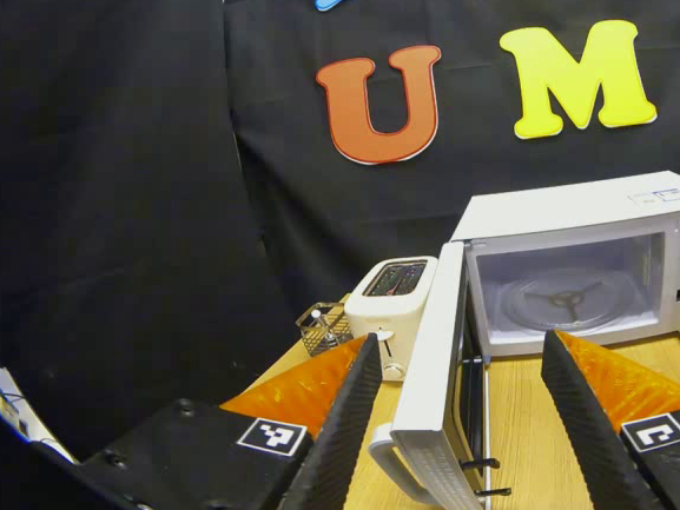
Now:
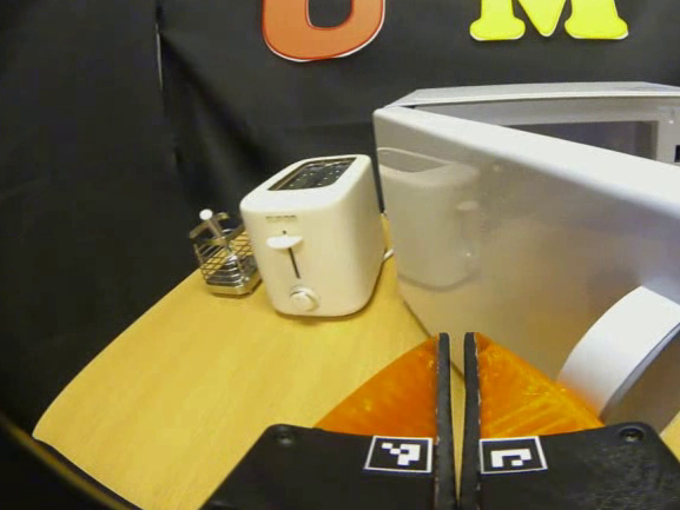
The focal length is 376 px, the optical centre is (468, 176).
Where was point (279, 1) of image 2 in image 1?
[342, 107]
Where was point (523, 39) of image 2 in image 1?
[562, 134]
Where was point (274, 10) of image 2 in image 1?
[338, 115]
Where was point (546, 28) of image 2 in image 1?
[581, 121]
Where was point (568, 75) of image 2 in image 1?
[604, 169]
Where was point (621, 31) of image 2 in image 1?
[650, 114]
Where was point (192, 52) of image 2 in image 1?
[269, 153]
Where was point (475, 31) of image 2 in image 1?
[519, 130]
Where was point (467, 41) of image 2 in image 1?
[513, 140]
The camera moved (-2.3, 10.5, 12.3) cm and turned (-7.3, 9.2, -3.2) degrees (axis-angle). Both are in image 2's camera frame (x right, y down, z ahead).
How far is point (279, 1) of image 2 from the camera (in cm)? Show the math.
Match in image 1: (342, 107)
Lens distortion: too large to triangulate
Depth ~ 62.8 cm
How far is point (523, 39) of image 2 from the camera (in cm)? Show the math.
Match in image 1: (562, 134)
Lens distortion: too large to triangulate
Depth ~ 72.6 cm
